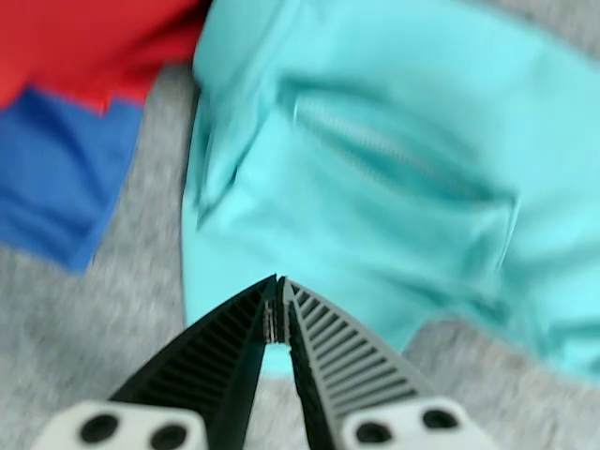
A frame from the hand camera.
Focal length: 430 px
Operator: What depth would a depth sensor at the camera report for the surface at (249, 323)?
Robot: ~10.6 centimetres
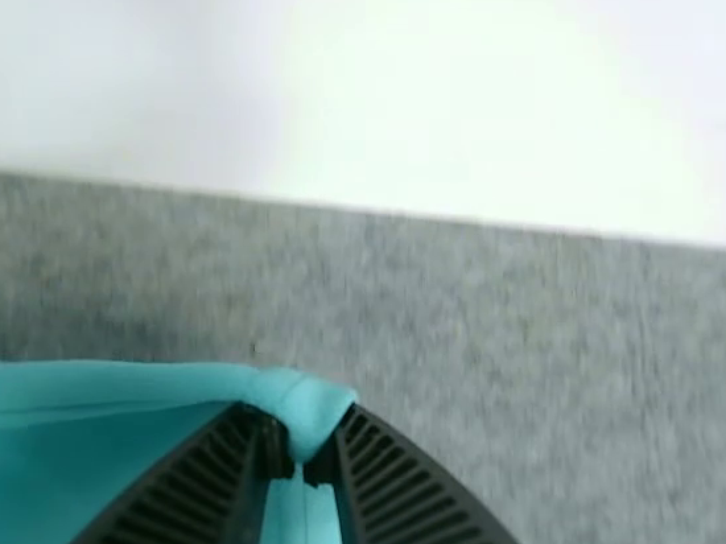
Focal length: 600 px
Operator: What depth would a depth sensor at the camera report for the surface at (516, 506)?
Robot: ~26.4 centimetres
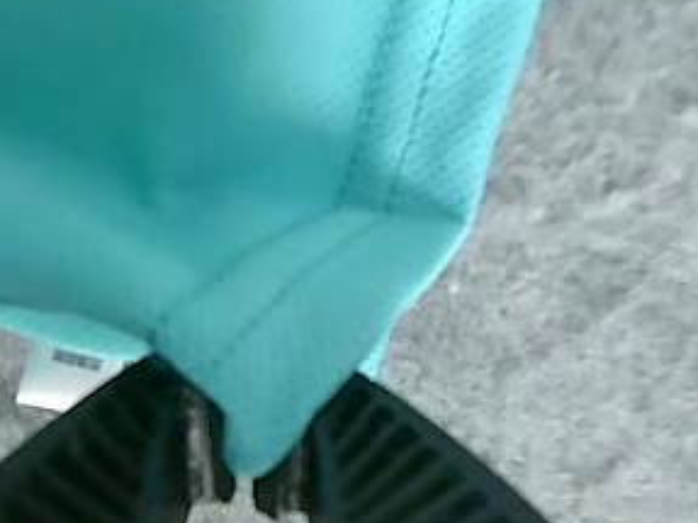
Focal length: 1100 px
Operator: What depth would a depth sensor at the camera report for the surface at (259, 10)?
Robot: ~14.8 centimetres
